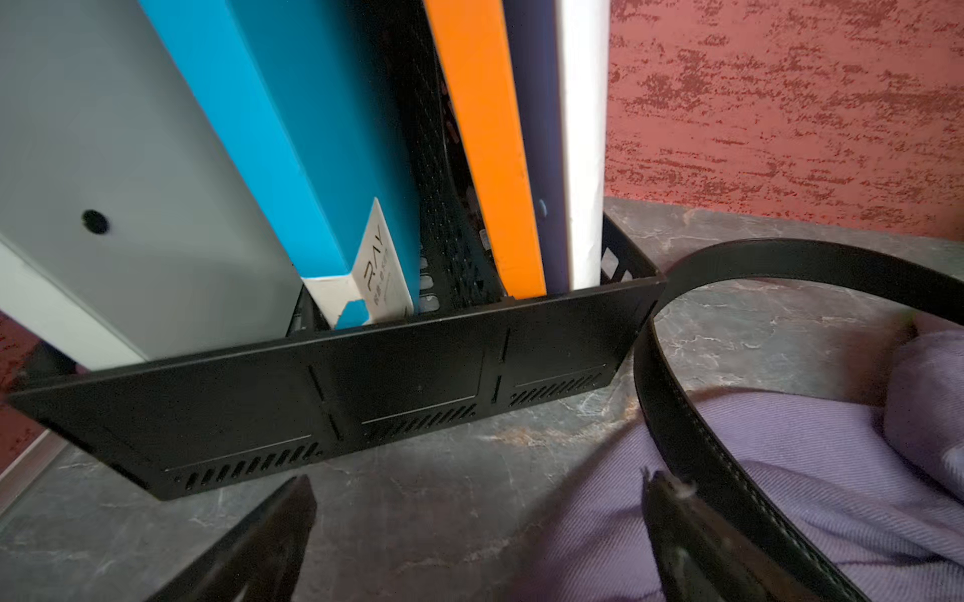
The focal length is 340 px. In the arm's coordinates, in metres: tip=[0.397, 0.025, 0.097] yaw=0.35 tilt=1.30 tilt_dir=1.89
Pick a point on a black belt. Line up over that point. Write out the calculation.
Black belt: at (701, 462)
Spot straight below the gripper: (463, 565)
Gap right in the image ~ 0.115 m
Gap up in the image ~ 0.035 m
Image right, in the arm's axes = (cos(yaw), sin(yaw)) = (cos(0.35), sin(0.35)) = (0.939, 0.343)
Image up, in the arm's axes = (-sin(yaw), cos(yaw)) = (-0.343, 0.939)
Move = gap right * image right + gap up * image up = 0.115 * (0.939, 0.343) + 0.035 * (-0.343, 0.939) = (0.096, 0.072) m
Target = tip + move = (0.397, 0.025) + (0.096, 0.072) = (0.493, 0.097) m
Length of the move = sqrt(0.096**2 + 0.072**2) = 0.120 m
Lined up already (within 0.02 m)? 0.120 >= 0.02, so no
